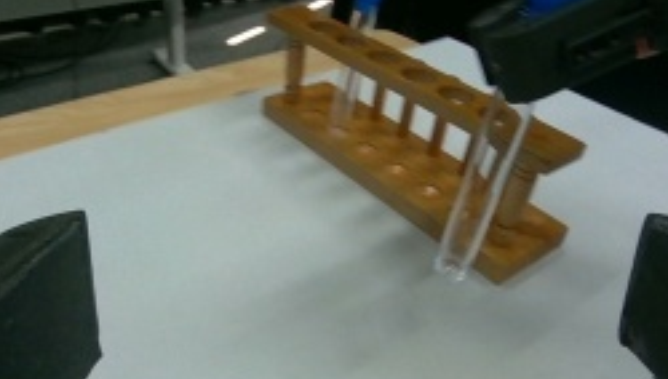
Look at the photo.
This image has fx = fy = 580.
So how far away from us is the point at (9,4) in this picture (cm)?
154.5 cm
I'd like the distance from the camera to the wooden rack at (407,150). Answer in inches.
16.8 in
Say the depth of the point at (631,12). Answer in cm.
17.5 cm
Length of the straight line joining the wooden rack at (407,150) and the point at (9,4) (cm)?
153.2 cm
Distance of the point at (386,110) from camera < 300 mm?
no
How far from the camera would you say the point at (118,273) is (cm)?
31.4 cm
